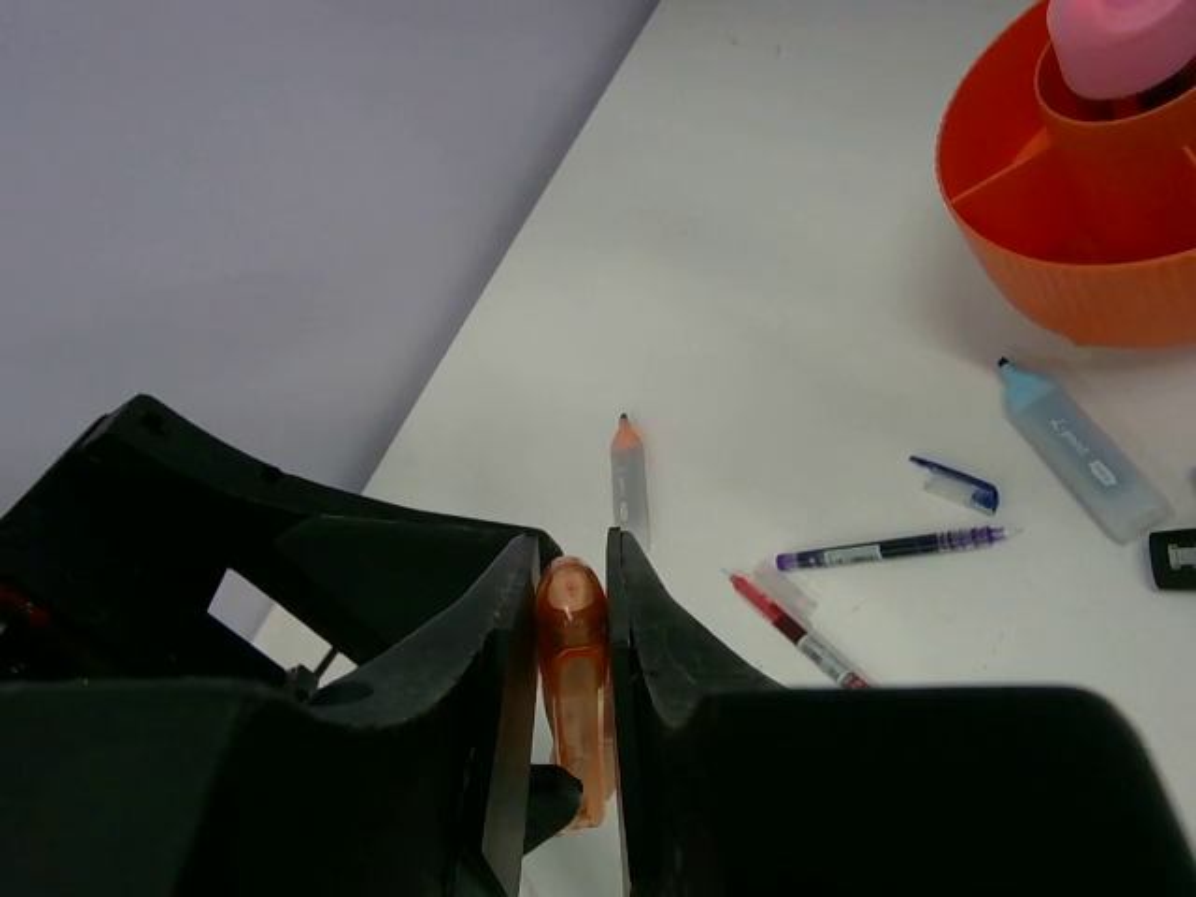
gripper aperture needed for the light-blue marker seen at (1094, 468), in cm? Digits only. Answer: 2.5
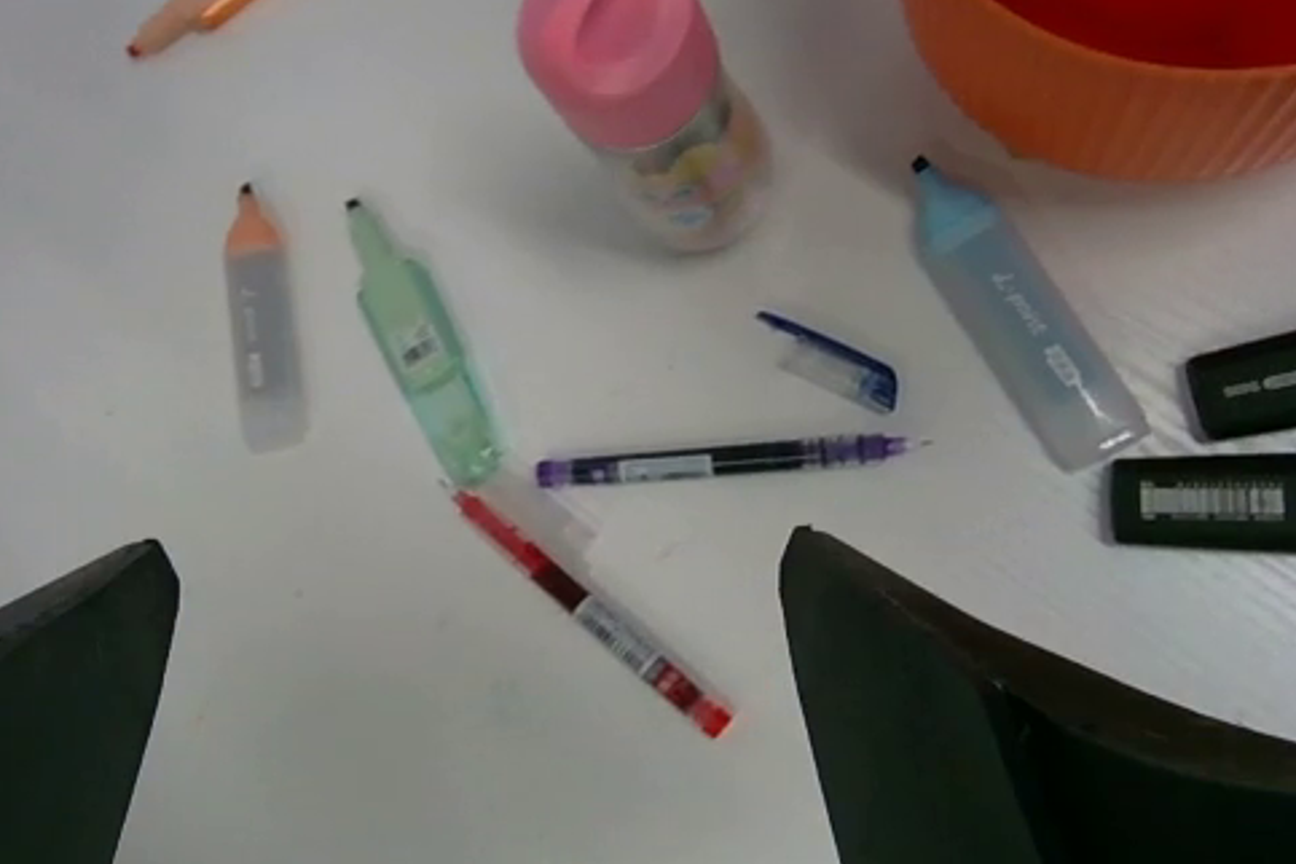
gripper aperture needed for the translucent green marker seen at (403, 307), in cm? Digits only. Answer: 2.6
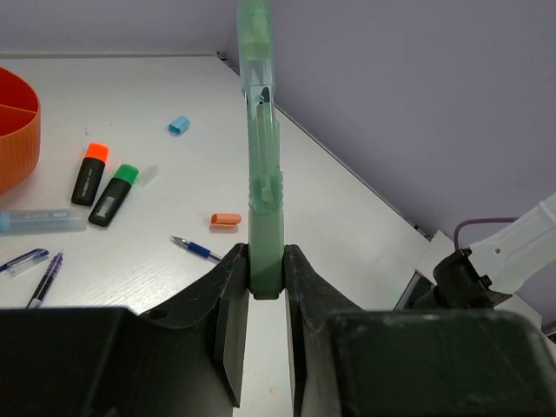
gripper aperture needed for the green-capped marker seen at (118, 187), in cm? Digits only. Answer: 2.7
